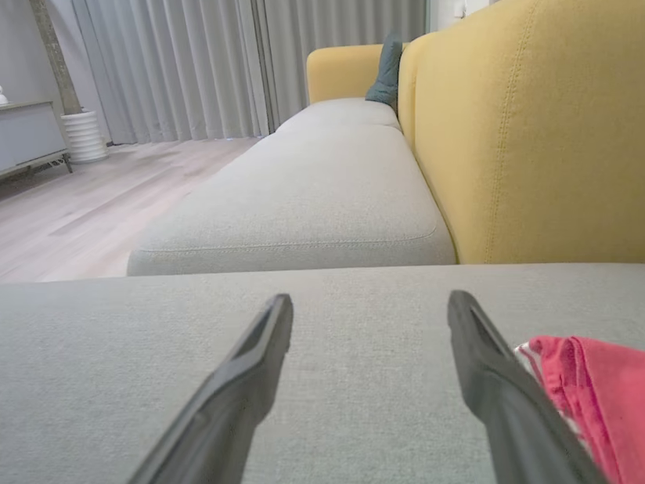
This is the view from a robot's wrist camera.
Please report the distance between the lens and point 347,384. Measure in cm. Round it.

26 centimeters

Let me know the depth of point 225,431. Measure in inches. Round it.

3 inches

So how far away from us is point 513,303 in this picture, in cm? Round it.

34 centimeters

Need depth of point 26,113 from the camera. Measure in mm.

2642 millimeters

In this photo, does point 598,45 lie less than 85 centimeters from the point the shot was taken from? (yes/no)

yes

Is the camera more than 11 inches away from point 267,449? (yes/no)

no

